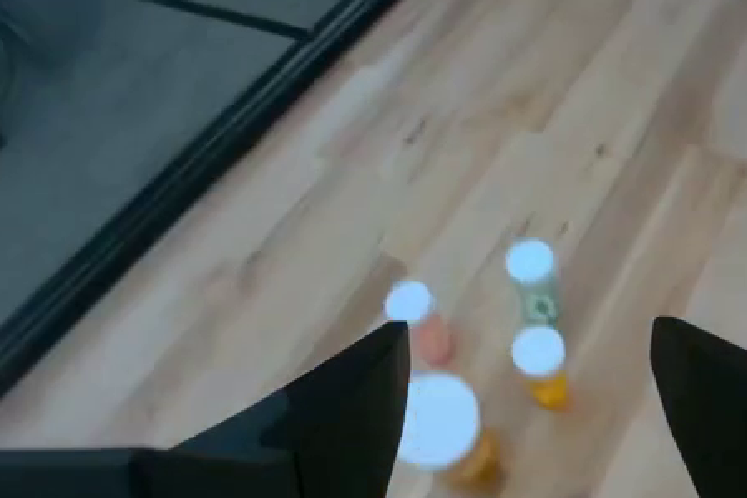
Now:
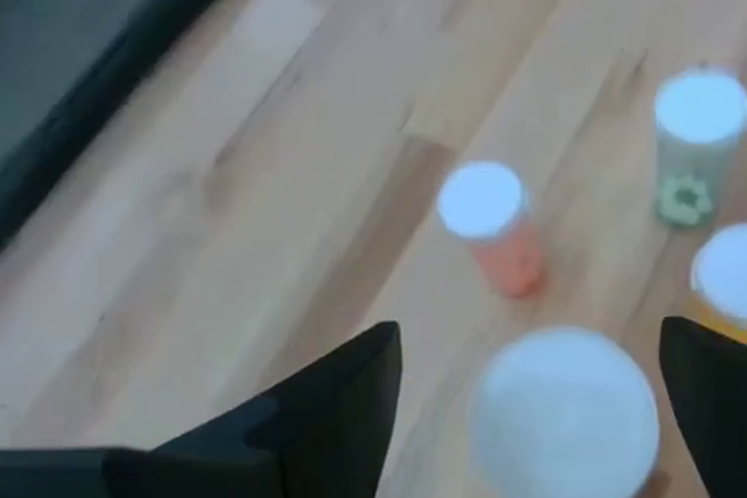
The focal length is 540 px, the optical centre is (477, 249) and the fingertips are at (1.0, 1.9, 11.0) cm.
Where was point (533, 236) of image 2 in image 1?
[445, 326]
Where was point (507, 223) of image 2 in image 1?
[423, 316]
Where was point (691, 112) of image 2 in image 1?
[524, 264]
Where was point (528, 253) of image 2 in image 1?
[440, 335]
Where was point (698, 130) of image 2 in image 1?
[526, 275]
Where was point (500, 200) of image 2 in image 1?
[419, 304]
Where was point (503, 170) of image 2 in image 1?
[422, 287]
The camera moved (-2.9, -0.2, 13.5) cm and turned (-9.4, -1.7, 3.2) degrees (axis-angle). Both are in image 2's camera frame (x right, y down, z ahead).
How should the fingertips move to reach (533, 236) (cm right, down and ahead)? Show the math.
In image 1: (445, 326)
Lens distortion: small
Corrected for the turn = (445, 326) rotated by (9.4, 1.7, -3.2) degrees = (463, 238)
Shift in x = 463 - 533 = -70 px
Pixels from centre = 463 - 477 = -14 px
Depth = (focal length * move right - pixels from centre * move ahead) / shift = (540 * (-2.9) - (-14) * 13.5) / (-70) = (-1566 - (-189)) / (-70) = -1377 / (-70) = 19.7 cm
Right of the camera = (x - centre x) * depth / focal length = (533 - 477) * 19.7 / 540 = 2.0 cm
Down from the camera = (y - centre y) * depth / focal length = (236 - 249) * 19.7 / 540 = -0.5 cm
From the fingertips = (right, down, depth) - fingertips = (2.0, -0.5, 19.7) - (1.0, 1.9, 11.0) = (1.0, -2.4, 8.7) cm
Would the fingertips close on that exact spot? no
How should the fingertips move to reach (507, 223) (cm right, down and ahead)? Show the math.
In image 1: (423, 316)
Lens distortion: small
Corrected for the turn = (423, 316) rotated by (9.4, 1.7, -3.2) degrees = (441, 229)
Shift in x = 441 - 507 = -66 px
Pixels from centre = 441 - 477 = -36 px
Depth = (focal length * move right - pixels from centre * move ahead) / shift = (540 * (-2.9) - (-36) * 13.5) / (-66) = (-1566 - (-486)) / (-66) = -1080 / (-66) = 16.4 cm
Right of the camera = (x - centre x) * depth / focal length = (507 - 477) * 16.4 / 540 = 0.9 cm
Down from the camera = (y - centre y) * depth / focal length = (223 - 249) * 16.4 / 540 = -0.8 cm
From the fingertips = (right, down, depth) - fingertips = (0.9, -0.8, 16.4) - (1.0, 1.9, 11.0) = (-0.1, -2.7, 5.4) cm
Would the fingertips close on that exact spot? no
